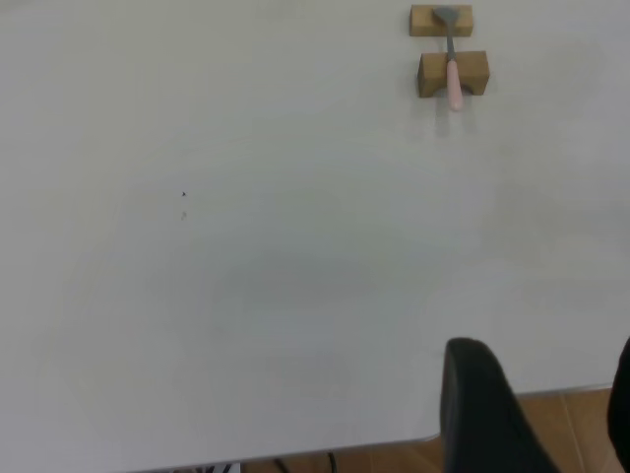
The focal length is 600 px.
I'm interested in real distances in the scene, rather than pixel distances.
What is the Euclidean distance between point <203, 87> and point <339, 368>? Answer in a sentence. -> Point <339, 368> lies at a distance from point <203, 87> of about 31.5 cm.
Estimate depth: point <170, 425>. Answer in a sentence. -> The camera sees point <170, 425> at a depth of 46.4 cm.
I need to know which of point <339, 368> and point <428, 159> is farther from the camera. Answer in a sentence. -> When point <339, 368> and point <428, 159> are compared by camera distance, the farther is point <428, 159>.
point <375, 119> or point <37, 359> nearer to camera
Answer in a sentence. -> From the camera's viewpoint, the closer of point <375, 119> and point <37, 359> is point <37, 359>.
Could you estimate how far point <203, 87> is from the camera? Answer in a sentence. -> The z-distance from the camera to point <203, 87> is 60.7 cm.
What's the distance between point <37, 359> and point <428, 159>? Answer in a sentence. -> A string stretched from point <37, 359> to point <428, 159> would measure 37.7 cm.
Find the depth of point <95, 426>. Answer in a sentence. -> From the viewpoint of this photo, point <95, 426> is 46.6 cm away.
